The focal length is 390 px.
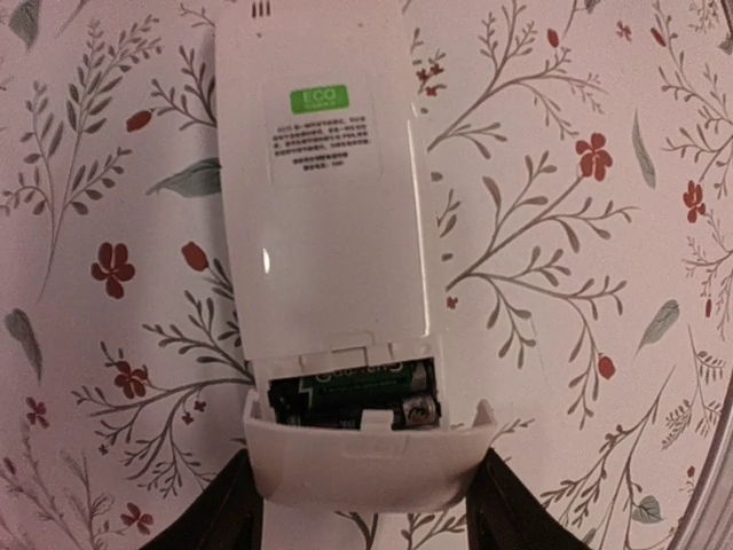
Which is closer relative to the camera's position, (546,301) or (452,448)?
(452,448)

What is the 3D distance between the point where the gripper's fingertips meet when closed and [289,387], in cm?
3.0

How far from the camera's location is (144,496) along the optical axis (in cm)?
10.9

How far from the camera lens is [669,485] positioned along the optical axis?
132 mm

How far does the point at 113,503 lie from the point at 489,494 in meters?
0.131

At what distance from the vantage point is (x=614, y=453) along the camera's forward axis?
0.415 feet

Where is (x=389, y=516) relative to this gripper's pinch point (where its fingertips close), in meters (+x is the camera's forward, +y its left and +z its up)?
(0.025, -0.009, -0.033)

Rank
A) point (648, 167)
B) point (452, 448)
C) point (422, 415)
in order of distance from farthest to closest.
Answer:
1. point (648, 167)
2. point (422, 415)
3. point (452, 448)

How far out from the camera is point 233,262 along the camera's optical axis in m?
0.094

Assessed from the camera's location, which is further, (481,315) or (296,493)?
(481,315)

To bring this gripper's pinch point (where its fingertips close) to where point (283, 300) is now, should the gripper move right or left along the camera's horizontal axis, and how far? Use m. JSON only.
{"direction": "left", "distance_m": 0.020}

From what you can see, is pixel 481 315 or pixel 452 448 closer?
pixel 452 448

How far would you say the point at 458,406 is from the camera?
118 millimetres

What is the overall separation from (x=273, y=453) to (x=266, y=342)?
28 mm

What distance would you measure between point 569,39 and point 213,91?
132 mm

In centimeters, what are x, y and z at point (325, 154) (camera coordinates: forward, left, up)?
(9.5, 0.9, 2.9)

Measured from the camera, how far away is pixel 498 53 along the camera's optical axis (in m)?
0.117

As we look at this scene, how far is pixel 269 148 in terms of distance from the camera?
0.307 feet

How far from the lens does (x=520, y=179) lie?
0.388 feet

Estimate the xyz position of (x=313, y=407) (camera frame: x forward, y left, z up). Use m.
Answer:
(0.100, 0.013, -0.037)

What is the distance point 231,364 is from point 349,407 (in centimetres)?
3.8

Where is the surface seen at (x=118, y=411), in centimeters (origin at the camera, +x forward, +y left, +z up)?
(10.7, 8.2, -4.8)

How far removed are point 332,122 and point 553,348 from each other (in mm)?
101

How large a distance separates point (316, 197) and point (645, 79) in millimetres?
150

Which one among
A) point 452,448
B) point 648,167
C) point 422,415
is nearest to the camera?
point 452,448

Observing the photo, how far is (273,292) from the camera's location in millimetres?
95

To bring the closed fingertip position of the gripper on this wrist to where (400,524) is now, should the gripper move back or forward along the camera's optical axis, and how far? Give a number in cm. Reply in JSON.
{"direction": "forward", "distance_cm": 2.5}
